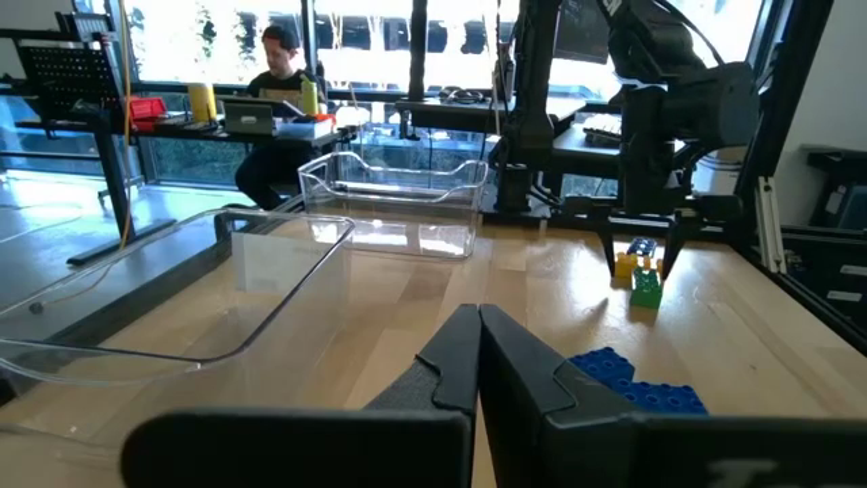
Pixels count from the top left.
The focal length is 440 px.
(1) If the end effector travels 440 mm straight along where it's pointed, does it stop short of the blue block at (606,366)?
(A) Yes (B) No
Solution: (B)
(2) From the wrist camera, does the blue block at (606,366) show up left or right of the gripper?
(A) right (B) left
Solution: (A)
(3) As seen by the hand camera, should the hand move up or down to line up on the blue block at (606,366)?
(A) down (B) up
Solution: (A)
